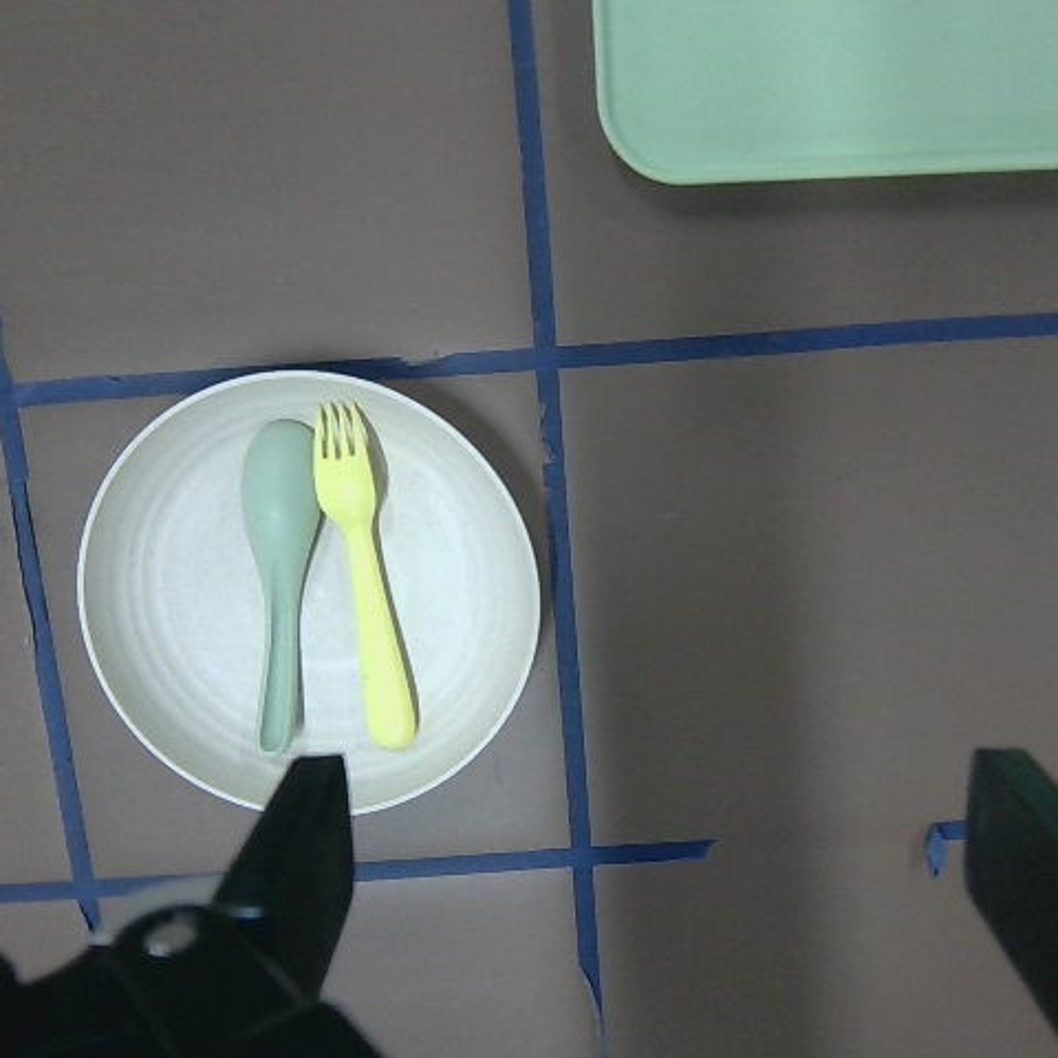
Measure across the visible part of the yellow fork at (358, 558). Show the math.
True size ≈ 15.4 cm
Edges: (331, 404), (392, 749)
Size in the image = √((392 - 331)² + (749 - 404)²) = 350 px
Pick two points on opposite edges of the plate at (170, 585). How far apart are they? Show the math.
True size ≈ 19.6 cm
Edges: (77, 580), (537, 600)
Size in the image = √((537 - 77)² + (600 - 580)²) = 460 px
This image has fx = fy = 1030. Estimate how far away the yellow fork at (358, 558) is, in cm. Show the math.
Distance from the camera = focal length × true size / size in the image = 1030 × 15.4 / 350 = 45.3 cm
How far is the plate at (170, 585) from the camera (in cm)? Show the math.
Distance from the camera = focal length × true size / size in the image = 1030 × 19.6 / 460 = 43.9 cm
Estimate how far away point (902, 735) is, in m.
0.48
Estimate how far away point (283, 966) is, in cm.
11.1
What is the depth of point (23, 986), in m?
0.10
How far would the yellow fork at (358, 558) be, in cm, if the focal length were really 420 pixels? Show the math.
Distance from the camera = focal length × true size / size in the image = 420 × 15.4 / 350 = 18.5 cm
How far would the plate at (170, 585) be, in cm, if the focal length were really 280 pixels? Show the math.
Distance from the camera = focal length × true size / size in the image = 280 × 19.6 / 460 = 11.9 cm
